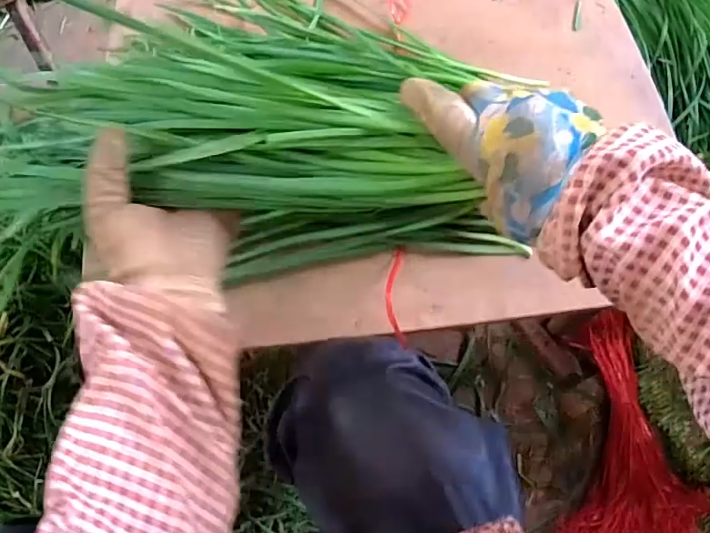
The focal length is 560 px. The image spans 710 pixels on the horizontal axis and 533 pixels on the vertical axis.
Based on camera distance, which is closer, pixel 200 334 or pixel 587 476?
pixel 200 334

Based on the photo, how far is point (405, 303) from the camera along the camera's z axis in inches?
18.04

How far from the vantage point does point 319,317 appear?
1.479ft

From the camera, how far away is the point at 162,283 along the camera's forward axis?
0.317m

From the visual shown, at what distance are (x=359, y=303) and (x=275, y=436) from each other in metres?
0.132

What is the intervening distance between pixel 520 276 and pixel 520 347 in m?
0.421

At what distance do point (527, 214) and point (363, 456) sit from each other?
7.96 inches

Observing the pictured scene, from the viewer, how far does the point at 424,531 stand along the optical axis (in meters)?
0.360

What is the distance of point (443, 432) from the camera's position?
38.5 cm

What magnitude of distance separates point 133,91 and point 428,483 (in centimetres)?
32.9

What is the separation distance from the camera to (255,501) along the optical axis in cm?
72.8

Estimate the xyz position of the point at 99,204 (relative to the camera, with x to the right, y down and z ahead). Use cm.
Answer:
(-15.5, -3.9, 31.5)

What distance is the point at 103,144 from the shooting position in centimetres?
31.0

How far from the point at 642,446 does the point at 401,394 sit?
1.793ft

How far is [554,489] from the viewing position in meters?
0.763

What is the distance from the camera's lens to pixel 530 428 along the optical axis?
0.799 m

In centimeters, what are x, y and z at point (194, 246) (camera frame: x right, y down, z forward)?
(-9.9, -1.3, 33.7)

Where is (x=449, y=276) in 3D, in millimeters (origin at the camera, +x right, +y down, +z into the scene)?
(79, 8, 462)

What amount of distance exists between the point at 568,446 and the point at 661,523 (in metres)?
0.195
